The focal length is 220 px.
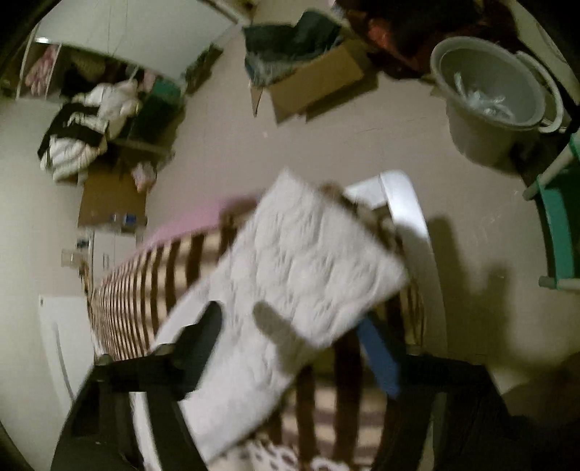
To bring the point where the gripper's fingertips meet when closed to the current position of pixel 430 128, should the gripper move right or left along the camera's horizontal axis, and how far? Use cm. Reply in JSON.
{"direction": "right", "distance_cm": 25.9}

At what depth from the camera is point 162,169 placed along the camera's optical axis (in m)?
1.069

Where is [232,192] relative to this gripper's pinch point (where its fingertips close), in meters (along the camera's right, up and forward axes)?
(-0.168, 0.191, 0.498)

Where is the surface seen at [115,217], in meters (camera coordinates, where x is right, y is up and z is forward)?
(-1.110, 0.173, 1.098)

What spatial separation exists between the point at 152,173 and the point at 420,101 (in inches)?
56.16

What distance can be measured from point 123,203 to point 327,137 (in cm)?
139.5

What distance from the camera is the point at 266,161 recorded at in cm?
55.1

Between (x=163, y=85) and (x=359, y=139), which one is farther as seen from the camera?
(x=163, y=85)

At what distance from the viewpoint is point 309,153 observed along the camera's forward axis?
473 millimetres

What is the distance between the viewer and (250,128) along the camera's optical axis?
2.006 ft

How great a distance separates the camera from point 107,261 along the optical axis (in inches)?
41.39

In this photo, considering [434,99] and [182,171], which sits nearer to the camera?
[434,99]

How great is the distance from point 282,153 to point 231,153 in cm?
22.3

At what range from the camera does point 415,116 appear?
32.7 cm

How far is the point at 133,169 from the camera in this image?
1156 millimetres

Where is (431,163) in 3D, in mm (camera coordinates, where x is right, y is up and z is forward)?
(248, 141, 314)

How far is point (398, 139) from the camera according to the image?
351 mm

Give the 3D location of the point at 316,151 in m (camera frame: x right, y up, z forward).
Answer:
(0.059, 0.206, 0.461)

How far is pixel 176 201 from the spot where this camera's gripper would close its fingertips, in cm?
92.2

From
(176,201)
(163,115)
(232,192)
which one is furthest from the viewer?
(163,115)

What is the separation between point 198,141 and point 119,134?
0.751 meters

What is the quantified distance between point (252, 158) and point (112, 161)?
50.70 inches

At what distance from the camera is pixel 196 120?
882 millimetres

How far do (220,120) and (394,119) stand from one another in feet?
2.138

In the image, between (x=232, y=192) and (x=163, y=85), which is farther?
(x=163, y=85)

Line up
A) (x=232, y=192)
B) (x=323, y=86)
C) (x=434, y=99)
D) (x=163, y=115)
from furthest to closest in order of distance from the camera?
(x=163, y=115)
(x=232, y=192)
(x=323, y=86)
(x=434, y=99)
